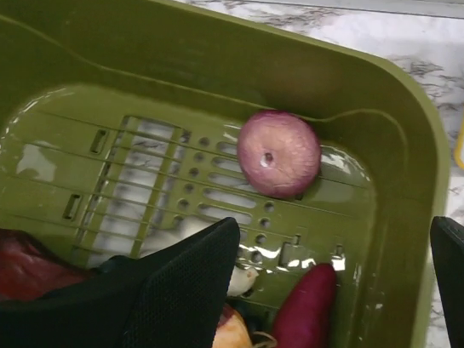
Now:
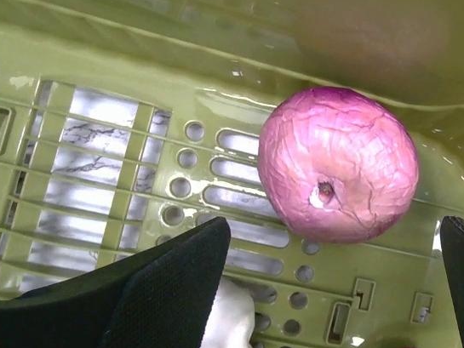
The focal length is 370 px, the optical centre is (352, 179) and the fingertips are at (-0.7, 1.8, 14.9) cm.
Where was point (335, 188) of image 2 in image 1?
[273, 155]
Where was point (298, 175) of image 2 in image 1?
[254, 150]
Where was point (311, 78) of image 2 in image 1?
[264, 107]
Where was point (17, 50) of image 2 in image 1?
[113, 101]
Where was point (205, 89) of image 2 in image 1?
[211, 119]
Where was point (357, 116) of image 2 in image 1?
[283, 120]
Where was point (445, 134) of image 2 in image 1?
[343, 138]
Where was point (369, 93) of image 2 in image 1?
[297, 114]
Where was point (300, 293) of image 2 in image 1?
[262, 235]
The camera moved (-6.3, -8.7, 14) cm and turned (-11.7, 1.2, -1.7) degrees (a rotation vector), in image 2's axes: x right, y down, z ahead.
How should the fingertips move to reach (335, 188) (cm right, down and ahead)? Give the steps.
Match in image 1: (273, 155)
Lens distortion: small
Without the rotation = (273, 155) rotated by (11.7, -1.2, 1.7) degrees = (264, 74)
Disparity in y = 74 - 188 = -114 px
Pixels from centre = 74 - 179 = -105 px
Depth = (focal length * move down - pixels from centre * move ahead) / disparity = (370 * (-8.7) - (-105) * 14) / (-114) = (-3219 - (-1470)) / (-114) = -1749 / (-114) = 15.3 cm
Right of the camera = (x - centre x) * depth / focal length = (335 - 352) * 15.3 / 370 = -0.7 cm
Down from the camera = (y - centre y) * depth / focal length = (188 - 179) * 15.3 / 370 = 0.4 cm
From the fingertips = (right, down, depth) - fingertips = (-0.7, 0.4, 15.3) - (-0.7, 1.8, 14.9) = (0.0, -1.4, 0.4) cm
Between the fingers? maybe
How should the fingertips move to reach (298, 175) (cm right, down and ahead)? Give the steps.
Match in image 1: (254, 150)
Lens distortion: small
Without the rotation = (254, 150) rotated by (11.7, -1.2, 1.7) degrees = (244, 68)
Disparity in y = 68 - 175 = -107 px
Pixels from centre = 68 - 179 = -111 px
Depth = (focal length * move down - pixels from centre * move ahead) / disparity = (370 * (-8.7) - (-111) * 14) / (-107) = (-3219 - (-1554)) / (-107) = -1665 / (-107) = 15.6 cm
Right of the camera = (x - centre x) * depth / focal length = (298 - 352) * 15.6 / 370 = -2.3 cm
Down from the camera = (y - centre y) * depth / focal length = (175 - 179) * 15.6 / 370 = -0.2 cm
From the fingertips = (right, down, depth) - fingertips = (-2.3, -0.2, 15.6) - (-0.7, 1.8, 14.9) = (-1.6, -2.0, 0.7) cm
Between the fingers? no
